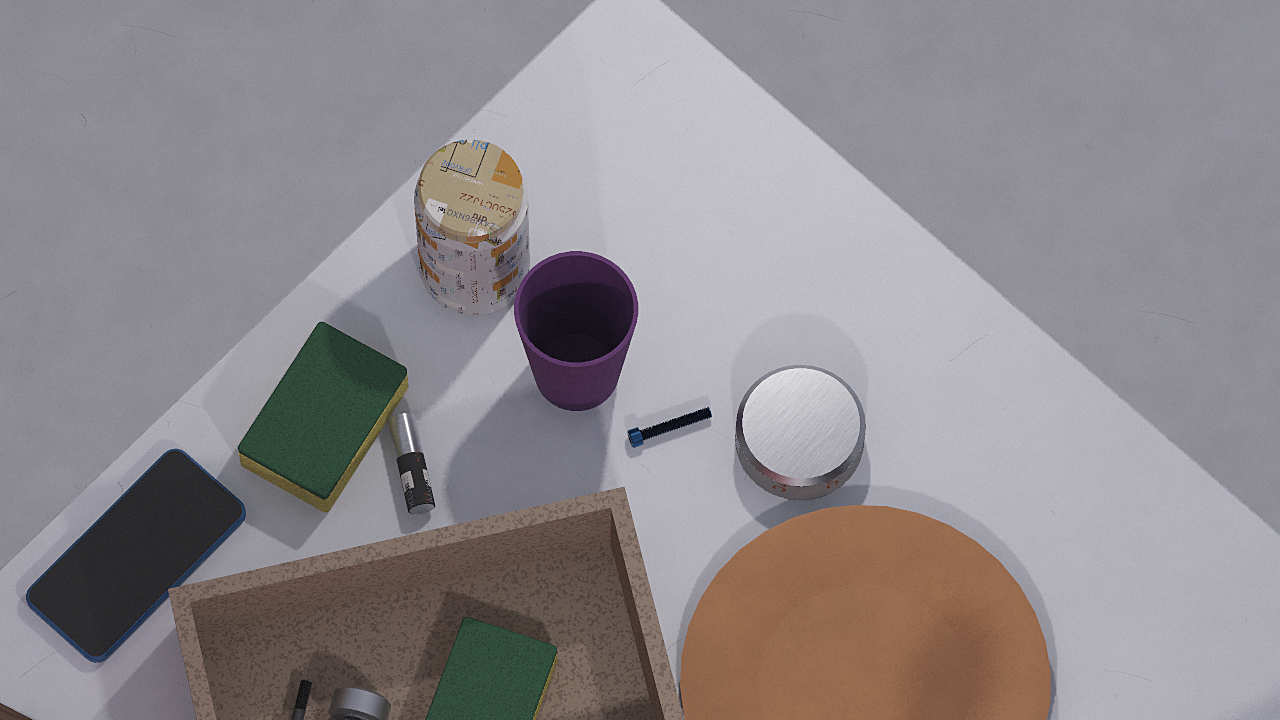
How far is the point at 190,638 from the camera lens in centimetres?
369.4

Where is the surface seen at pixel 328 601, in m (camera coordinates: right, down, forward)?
(-0.202, 0.157, 3.766)

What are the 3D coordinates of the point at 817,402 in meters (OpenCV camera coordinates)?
(0.116, 0.028, 3.798)

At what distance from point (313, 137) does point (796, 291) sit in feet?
2.660

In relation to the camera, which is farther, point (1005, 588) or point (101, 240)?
point (101, 240)

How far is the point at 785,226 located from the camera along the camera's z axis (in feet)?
12.731

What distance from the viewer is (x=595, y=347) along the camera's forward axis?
12.611 ft

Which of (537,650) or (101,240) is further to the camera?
(101,240)

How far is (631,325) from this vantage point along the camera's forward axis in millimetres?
3733

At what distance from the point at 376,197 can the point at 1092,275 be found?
22.24 inches

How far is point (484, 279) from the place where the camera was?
3.793 m

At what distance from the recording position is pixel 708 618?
376.5 centimetres

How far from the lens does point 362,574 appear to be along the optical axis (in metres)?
3.733

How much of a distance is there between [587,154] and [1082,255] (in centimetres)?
75.3

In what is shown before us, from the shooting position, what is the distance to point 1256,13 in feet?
15.162

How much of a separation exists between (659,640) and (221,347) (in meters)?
0.904
